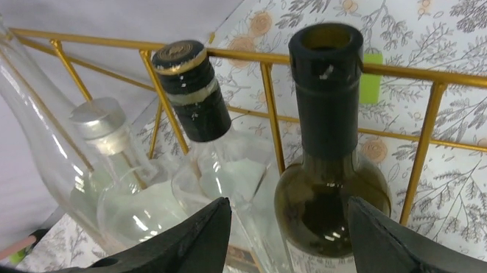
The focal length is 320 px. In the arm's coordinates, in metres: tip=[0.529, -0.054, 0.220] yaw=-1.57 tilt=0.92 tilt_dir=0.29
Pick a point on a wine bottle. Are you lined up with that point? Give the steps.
Wine bottle: pixel (331, 174)
Going straight down, the gripper lands at: (308, 197)
Error right in the picture ≈ 0.015 m
Error up in the picture ≈ 0.014 m
Picture right, in the arm's axes = (cos(yaw), sin(yaw)) = (cos(-1.57), sin(-1.57)) = (0.001, -1.000)
Picture up, in the arm's axes = (-sin(yaw), cos(yaw)) = (1.000, 0.001)
Move = error right · picture right + error up · picture up = 0.015 · (0.001, -1.000) + 0.014 · (1.000, 0.001) = (0.014, -0.015) m
Goal = tip + move = (0.529, -0.054) + (0.014, -0.015) = (0.543, -0.069) m
Length of the move = √(0.014² + (-0.015)²) = 0.021 m
Lined up (within 0.02 m)? 0.021 ≥ 0.02, so no
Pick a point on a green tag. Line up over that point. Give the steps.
Green tag: pixel (366, 92)
Going straight down, the gripper lands at: (308, 197)
Error right in the picture ≈ 0.010 m
Error up in the picture ≈ 0.094 m
Picture right, in the arm's axes = (cos(yaw), sin(yaw)) = (cos(-1.57), sin(-1.57)) = (0.001, -1.000)
Picture up, in the arm's axes = (-sin(yaw), cos(yaw)) = (1.000, 0.001)
Move = error right · picture right + error up · picture up = 0.010 · (0.001, -1.000) + 0.094 · (1.000, 0.001) = (0.094, -0.010) m
Goal = tip + move = (0.529, -0.054) + (0.094, -0.010) = (0.623, -0.064) m
Length of the move = √(0.094² + (-0.010)²) = 0.095 m
Lined up before the move (within 0.02 m)? 0.095 ≥ 0.02, so no
